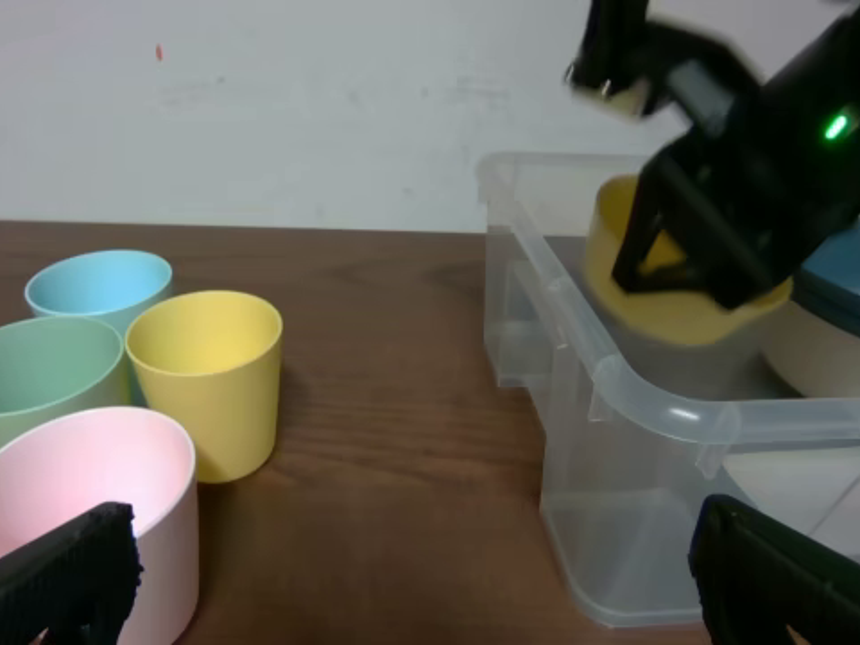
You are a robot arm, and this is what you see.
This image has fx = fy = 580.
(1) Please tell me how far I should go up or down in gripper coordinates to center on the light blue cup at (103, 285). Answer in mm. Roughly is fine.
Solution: Down: 64 millimetres
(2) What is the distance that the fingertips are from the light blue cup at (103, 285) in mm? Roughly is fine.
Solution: 327 millimetres
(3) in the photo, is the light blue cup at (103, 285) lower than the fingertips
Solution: No
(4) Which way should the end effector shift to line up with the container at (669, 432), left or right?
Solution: Right
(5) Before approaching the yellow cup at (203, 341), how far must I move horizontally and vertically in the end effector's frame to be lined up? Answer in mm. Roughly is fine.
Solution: Left: 114 millimetres, then down: 83 millimetres
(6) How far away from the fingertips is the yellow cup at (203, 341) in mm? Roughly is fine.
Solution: 264 millimetres
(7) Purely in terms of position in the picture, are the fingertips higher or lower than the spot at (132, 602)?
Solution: Higher
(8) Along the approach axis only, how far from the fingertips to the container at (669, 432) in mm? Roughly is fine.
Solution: 70 millimetres
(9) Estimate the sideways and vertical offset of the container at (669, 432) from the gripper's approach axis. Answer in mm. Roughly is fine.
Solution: Right: 80 millimetres, then down: 32 millimetres
